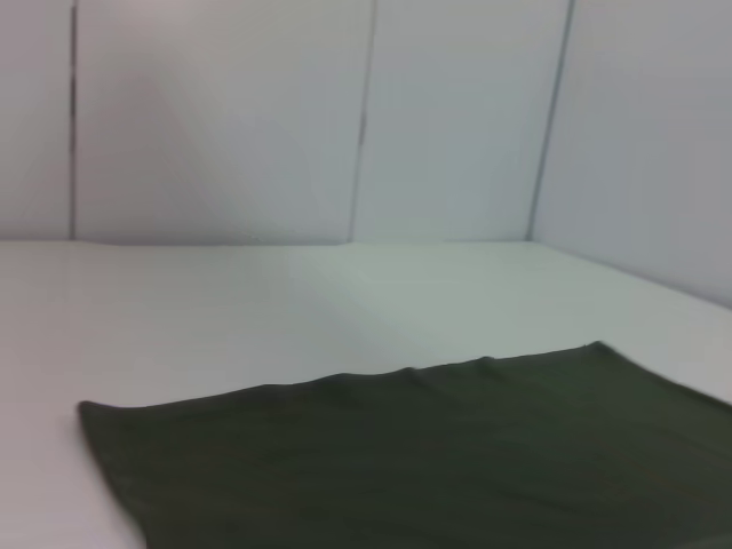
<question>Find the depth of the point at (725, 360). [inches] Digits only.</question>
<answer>29</answer>
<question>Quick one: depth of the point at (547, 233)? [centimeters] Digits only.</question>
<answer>124</answer>
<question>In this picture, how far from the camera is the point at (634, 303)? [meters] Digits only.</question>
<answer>0.93</answer>
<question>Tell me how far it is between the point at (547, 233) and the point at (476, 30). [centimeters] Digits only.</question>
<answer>38</answer>
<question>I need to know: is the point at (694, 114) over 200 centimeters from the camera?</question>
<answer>Nope.</answer>
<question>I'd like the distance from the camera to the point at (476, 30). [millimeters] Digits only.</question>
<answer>1060</answer>
